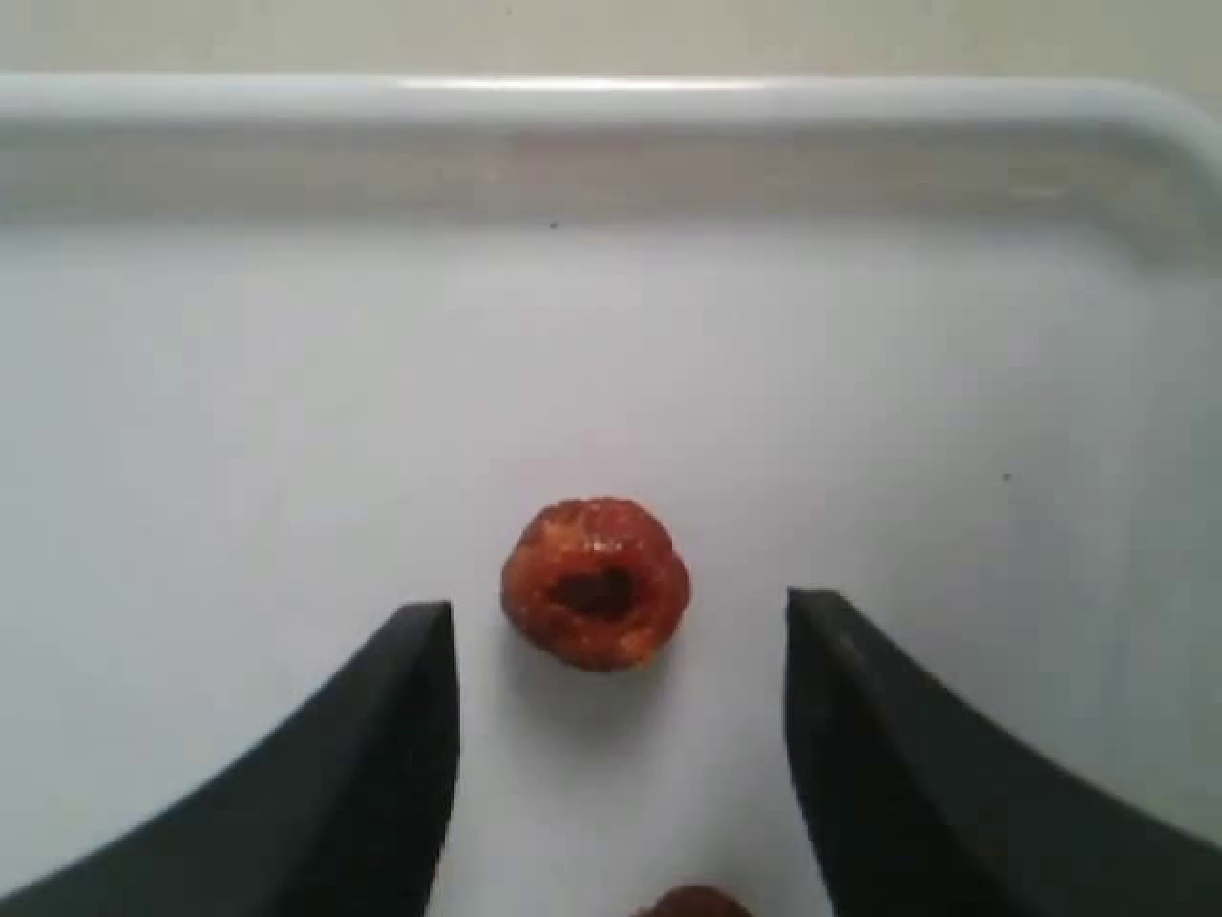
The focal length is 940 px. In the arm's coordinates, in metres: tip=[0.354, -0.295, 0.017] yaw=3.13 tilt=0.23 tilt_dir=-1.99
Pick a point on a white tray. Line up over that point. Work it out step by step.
White tray: pixel (888, 333)
Spot straight below the gripper: (612, 633)
Gap right in the image ≈ 0.047 m
Gap up in the image ≈ 0.041 m
Image right, in the arm's axes = (cos(yaw), sin(yaw)) = (cos(3.13), sin(3.13)) = (-1.000, 0.012)
Image up, in the arm's axes = (-sin(yaw), cos(yaw)) = (-0.012, -1.000)
Move = gap right * image right + gap up * image up = 0.047 * (-1.000, 0.012) + 0.041 * (-0.012, -1.000) = (-0.047, -0.040) m
New position = tip + move = (0.354, -0.295) + (-0.047, -0.040) = (0.307, -0.335) m
Length of the move = sqrt((-0.047)^2 + (-0.040)^2) = 0.062 m
Lined up to begin with (within 0.02 m)? 0.062 >= 0.02, so no
